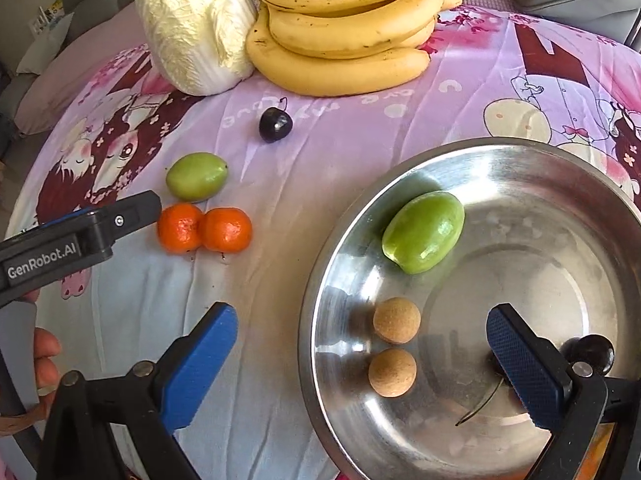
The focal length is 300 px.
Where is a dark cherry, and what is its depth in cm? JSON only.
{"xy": [276, 126], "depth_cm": 22.7}
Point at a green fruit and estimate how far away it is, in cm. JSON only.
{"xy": [424, 232], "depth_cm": 15.8}
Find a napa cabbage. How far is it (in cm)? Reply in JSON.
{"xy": [195, 13], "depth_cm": 17.5}
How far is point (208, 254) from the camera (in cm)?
20.2
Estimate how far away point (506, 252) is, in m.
0.178
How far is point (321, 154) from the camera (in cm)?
22.4
